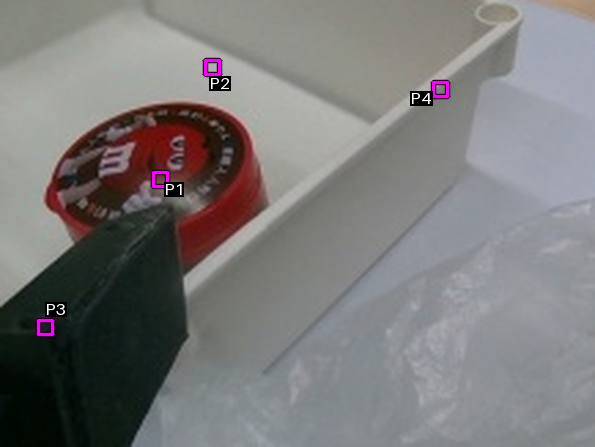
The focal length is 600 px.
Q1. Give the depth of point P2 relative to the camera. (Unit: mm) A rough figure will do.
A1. 371

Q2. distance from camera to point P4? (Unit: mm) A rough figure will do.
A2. 202

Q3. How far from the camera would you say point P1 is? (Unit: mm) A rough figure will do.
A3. 190

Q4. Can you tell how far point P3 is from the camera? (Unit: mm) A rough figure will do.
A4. 67

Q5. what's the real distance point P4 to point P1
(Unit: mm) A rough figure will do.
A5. 97

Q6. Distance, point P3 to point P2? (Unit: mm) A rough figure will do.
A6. 323

